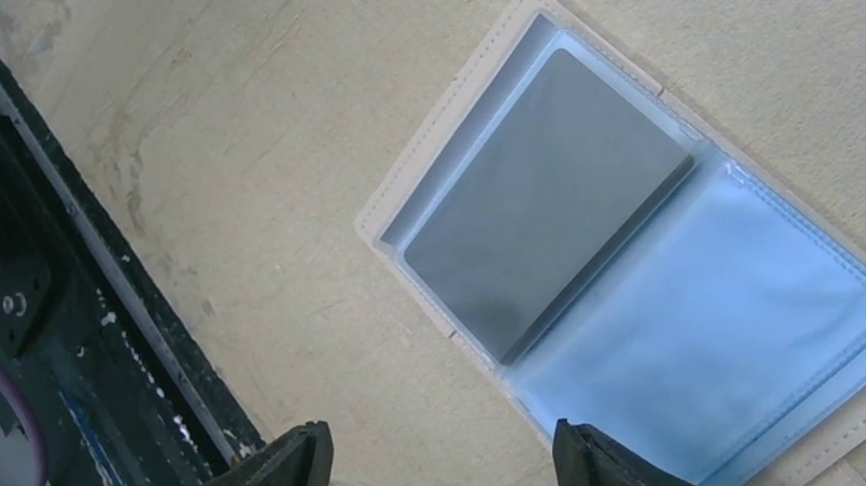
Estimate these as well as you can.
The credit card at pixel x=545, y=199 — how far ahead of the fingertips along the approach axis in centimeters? 7.2 cm
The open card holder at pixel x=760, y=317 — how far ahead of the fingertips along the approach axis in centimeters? 2.9 cm
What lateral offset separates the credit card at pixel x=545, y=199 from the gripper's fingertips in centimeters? Right: 3.0 cm
